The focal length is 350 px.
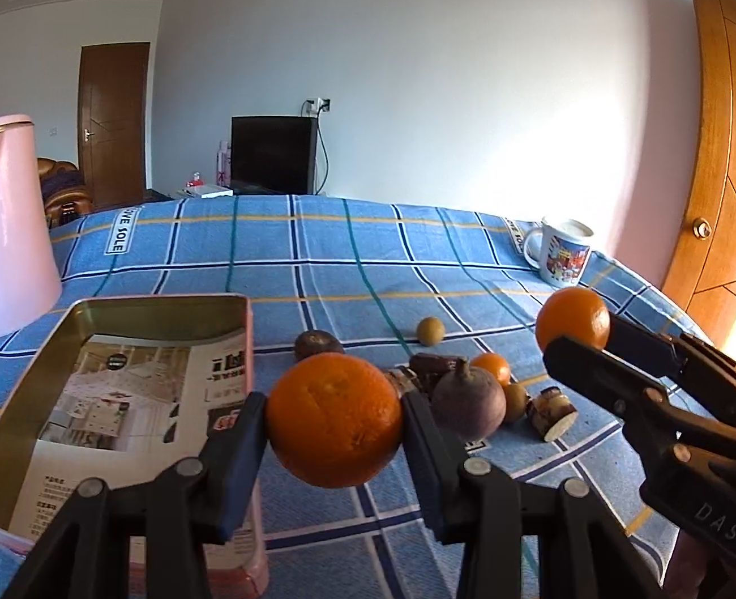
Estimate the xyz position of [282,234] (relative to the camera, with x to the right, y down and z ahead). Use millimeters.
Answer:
(-109, -84, 430)

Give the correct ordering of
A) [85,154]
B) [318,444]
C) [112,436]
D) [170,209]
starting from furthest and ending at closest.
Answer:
[85,154], [170,209], [112,436], [318,444]

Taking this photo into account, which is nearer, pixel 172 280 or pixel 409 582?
pixel 409 582

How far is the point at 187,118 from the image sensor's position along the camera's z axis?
2.617 meters

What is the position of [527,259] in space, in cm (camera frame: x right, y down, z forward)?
(26.8, -6.7, 53.3)

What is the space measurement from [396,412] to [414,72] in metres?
1.567

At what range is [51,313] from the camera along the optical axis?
9.82 inches

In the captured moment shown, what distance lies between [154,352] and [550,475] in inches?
12.06

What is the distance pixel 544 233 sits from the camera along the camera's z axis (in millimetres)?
499

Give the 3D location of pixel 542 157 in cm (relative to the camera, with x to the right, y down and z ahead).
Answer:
(64.9, -52.0, 108.2)

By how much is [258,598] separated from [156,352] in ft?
0.655

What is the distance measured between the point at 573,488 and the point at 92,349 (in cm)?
31.1

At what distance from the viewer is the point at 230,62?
6.550ft

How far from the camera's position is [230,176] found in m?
2.145

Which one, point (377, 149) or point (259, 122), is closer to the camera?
point (377, 149)

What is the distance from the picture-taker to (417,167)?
1432 mm

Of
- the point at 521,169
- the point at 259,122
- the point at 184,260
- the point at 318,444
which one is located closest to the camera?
the point at 318,444

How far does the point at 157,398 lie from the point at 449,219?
1.572 feet

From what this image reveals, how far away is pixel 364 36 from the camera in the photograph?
4.388 ft

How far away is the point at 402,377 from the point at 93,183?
4481mm

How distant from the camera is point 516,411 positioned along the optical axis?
22.1 cm

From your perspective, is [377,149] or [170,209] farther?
[377,149]

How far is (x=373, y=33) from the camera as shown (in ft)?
4.270
